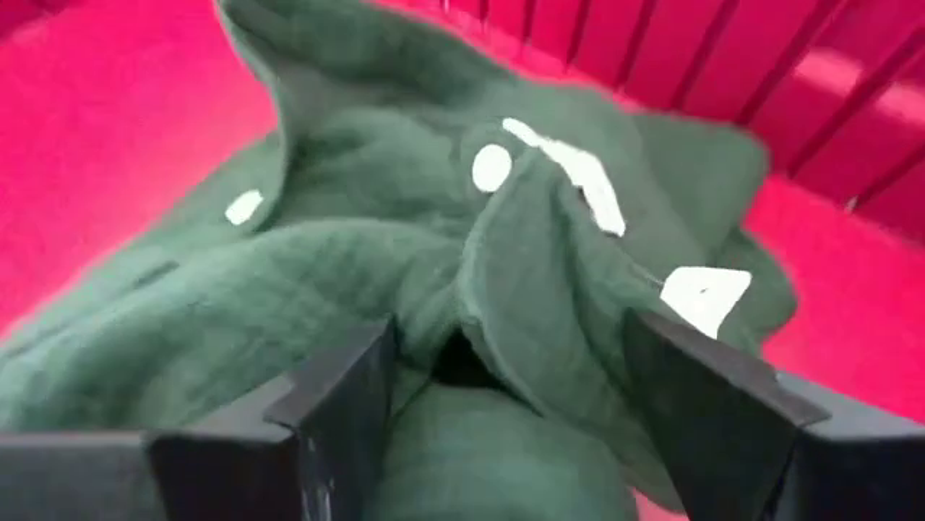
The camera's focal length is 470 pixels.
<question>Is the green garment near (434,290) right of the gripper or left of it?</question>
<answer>Left.</answer>
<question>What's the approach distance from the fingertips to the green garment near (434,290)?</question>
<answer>Approx. 0.3 inches.</answer>
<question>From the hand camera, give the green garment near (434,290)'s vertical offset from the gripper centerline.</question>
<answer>Up: 0.4 inches.</answer>
